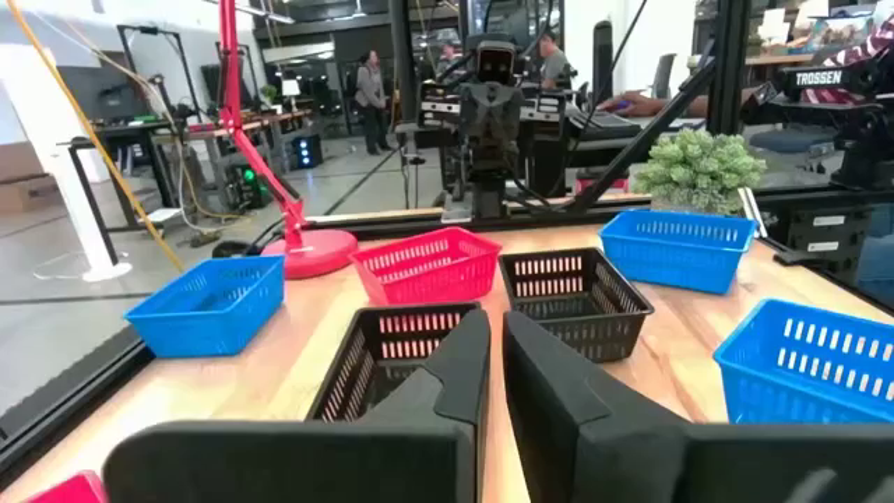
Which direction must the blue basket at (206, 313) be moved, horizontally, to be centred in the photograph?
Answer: right
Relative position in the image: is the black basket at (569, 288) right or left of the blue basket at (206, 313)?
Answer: right
